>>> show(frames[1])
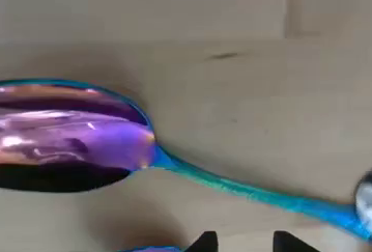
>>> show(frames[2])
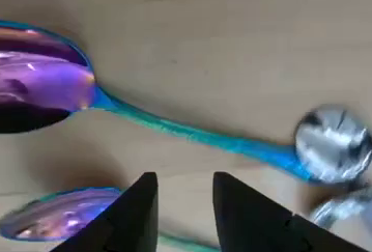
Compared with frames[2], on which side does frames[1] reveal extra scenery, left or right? left
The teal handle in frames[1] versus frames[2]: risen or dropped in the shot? dropped
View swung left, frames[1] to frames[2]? no
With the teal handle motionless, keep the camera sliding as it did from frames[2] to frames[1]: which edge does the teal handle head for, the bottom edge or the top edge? the bottom edge
